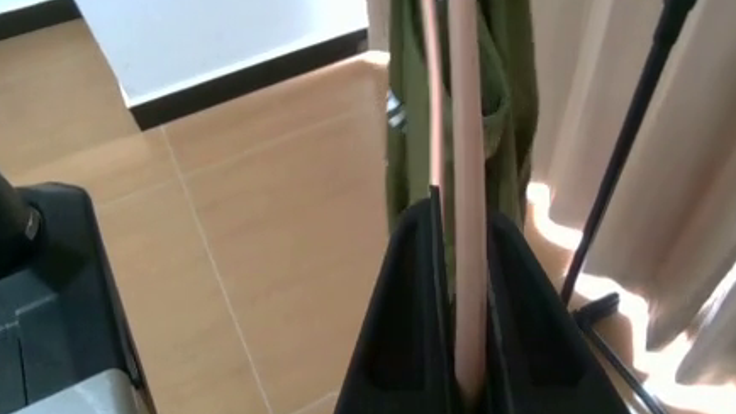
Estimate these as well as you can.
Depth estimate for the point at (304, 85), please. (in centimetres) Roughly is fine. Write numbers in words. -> One hundred eighty centimetres
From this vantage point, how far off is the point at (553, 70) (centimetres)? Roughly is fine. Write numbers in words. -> One hundred five centimetres
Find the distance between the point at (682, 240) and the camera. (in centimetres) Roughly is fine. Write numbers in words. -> Ninety-two centimetres
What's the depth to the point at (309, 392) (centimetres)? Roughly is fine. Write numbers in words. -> One hundred fifteen centimetres
